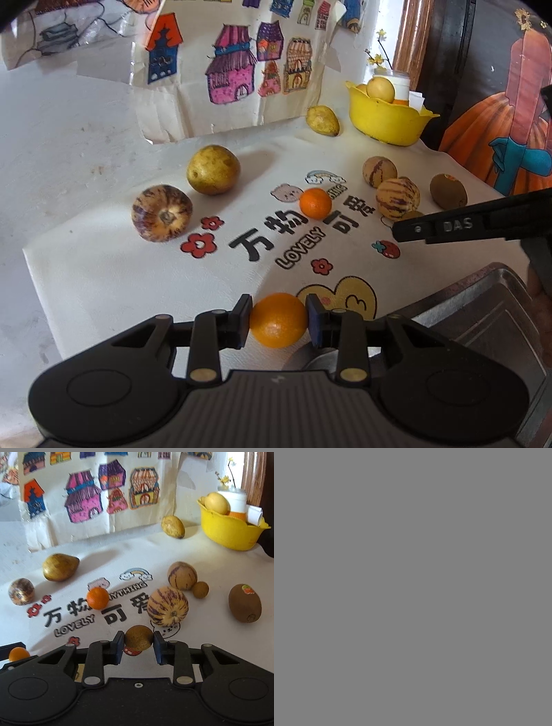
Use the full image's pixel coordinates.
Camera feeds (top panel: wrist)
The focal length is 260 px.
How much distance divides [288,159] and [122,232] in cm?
25.0

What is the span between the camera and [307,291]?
19.6 cm

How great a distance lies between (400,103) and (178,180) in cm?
45.5

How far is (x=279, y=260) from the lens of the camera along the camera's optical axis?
0.710ft

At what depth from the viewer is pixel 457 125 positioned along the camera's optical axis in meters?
0.627

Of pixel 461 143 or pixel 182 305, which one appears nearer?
pixel 182 305

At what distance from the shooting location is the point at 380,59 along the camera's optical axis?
17.82 inches

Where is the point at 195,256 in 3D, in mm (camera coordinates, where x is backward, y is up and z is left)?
(-207, -14, 70)

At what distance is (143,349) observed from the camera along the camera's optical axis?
0.067 m

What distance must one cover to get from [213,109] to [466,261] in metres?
0.368

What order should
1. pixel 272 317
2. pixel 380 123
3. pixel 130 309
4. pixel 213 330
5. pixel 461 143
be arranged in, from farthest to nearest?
1. pixel 461 143
2. pixel 380 123
3. pixel 130 309
4. pixel 272 317
5. pixel 213 330

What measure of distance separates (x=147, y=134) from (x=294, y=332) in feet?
0.779

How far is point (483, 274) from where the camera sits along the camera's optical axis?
0.205 meters

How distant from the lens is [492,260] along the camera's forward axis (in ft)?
0.832

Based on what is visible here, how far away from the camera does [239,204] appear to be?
26.9 cm

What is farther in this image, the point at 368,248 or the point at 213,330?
the point at 368,248

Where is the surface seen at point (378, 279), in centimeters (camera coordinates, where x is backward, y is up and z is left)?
(-21.4, -3.6, -8.9)

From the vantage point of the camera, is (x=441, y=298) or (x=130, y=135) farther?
(x=130, y=135)

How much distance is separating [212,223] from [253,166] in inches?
5.04

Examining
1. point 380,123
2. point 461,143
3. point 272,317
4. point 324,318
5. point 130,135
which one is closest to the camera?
point 324,318

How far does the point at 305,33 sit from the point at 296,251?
1.217 feet

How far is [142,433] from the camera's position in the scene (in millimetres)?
36

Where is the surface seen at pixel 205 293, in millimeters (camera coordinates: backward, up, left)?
(-181, -40, 55)
